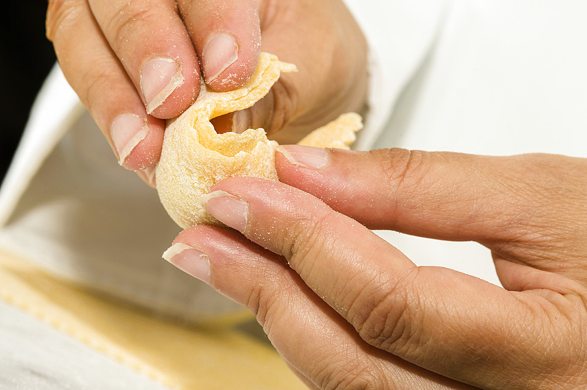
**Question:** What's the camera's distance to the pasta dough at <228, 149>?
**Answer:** around 169 millimeters

